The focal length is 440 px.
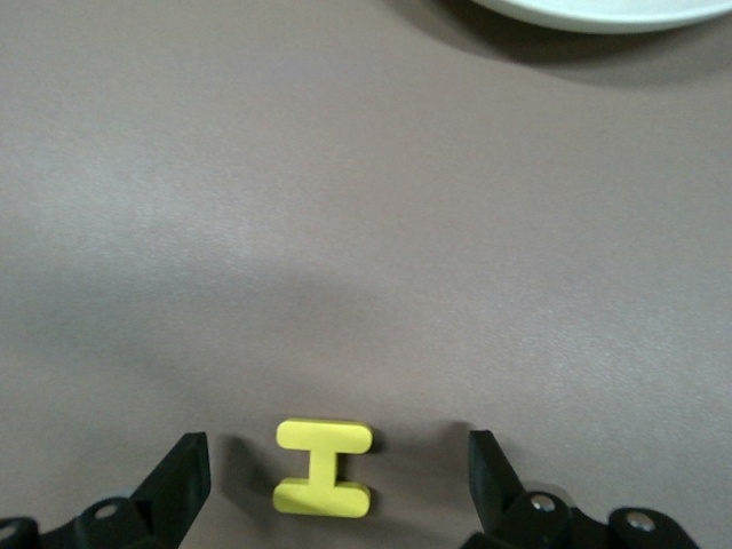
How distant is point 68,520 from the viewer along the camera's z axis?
157 millimetres

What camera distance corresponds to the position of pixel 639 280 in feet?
0.508

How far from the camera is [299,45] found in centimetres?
17.1

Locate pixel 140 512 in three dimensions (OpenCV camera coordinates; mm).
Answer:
(-56, 58, 108)

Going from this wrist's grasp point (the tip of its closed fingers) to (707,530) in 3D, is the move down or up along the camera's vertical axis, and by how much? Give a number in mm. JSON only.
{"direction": "down", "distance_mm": 23}

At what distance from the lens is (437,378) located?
0.155 metres

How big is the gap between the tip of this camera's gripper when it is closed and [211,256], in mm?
82

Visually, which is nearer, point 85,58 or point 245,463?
point 245,463

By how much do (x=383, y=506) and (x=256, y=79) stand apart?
164 millimetres

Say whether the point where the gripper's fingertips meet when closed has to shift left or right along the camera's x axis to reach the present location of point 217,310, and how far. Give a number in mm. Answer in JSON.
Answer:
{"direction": "left", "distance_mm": 44}

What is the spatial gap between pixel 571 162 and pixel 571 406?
8.7 cm

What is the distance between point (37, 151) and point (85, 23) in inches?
2.19

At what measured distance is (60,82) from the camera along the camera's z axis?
0.175m

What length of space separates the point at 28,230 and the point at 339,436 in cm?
14.2

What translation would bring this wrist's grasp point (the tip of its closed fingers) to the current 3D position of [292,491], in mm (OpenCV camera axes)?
(-14, 11, -18)

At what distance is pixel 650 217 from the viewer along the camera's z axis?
0.157m

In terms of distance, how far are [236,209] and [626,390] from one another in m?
0.153

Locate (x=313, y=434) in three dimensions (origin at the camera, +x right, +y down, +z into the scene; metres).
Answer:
(-0.018, 0.053, 0.148)

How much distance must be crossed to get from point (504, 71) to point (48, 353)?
0.661 ft

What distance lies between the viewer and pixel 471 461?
14.0 centimetres

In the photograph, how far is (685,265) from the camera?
6.09 inches

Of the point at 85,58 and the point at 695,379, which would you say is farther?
the point at 85,58

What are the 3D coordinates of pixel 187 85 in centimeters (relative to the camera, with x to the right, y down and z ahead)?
(-7.1, -7.5, 17.2)

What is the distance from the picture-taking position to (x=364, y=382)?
0.513 ft
